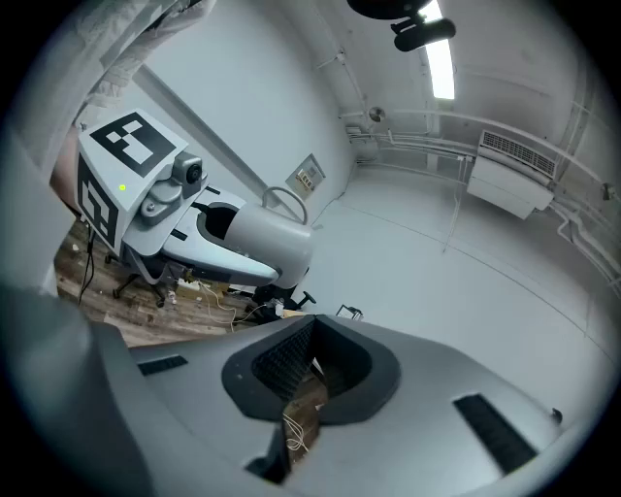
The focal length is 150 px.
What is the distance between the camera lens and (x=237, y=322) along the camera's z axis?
1.307m

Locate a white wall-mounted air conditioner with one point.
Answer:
(509, 179)

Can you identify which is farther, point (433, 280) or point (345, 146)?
point (345, 146)

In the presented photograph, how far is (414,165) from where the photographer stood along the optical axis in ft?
5.561

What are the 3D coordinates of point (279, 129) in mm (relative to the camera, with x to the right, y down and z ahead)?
(-337, -1233, 1302)

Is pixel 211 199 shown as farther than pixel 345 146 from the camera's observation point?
No

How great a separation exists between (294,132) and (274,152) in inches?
13.79

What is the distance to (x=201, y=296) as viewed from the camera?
119.9 cm

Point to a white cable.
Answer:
(297,429)

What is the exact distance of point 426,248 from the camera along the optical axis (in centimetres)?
134.3

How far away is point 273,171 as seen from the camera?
4.871 feet

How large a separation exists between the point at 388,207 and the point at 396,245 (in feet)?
1.828

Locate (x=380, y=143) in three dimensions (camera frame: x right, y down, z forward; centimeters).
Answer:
(97.6, -145.0, 171.4)

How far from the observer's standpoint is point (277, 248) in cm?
14.1

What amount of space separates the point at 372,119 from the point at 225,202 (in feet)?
6.697

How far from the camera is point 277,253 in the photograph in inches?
5.53

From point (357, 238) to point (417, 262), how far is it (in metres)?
0.767

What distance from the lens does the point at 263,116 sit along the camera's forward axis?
3.734 ft

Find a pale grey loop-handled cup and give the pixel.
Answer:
(276, 241)

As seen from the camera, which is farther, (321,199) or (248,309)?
(321,199)
